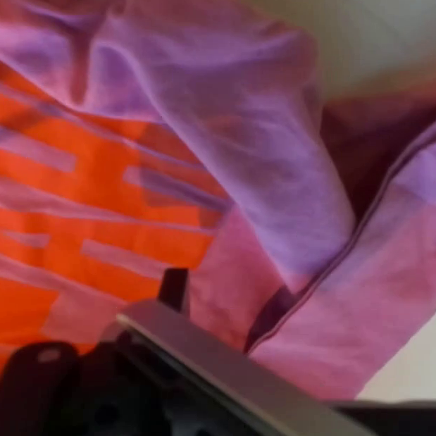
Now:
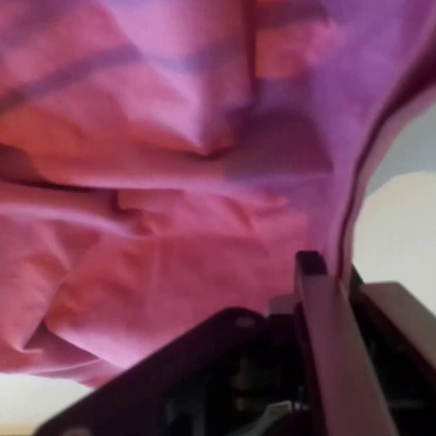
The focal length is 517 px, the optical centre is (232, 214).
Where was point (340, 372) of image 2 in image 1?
on the gripper
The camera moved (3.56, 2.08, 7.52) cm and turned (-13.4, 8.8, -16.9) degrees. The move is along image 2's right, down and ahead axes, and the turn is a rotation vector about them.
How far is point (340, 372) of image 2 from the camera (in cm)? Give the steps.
In image 1: it moves with the camera, so can't triangulate
Depth by eye ≈ 9.3 cm
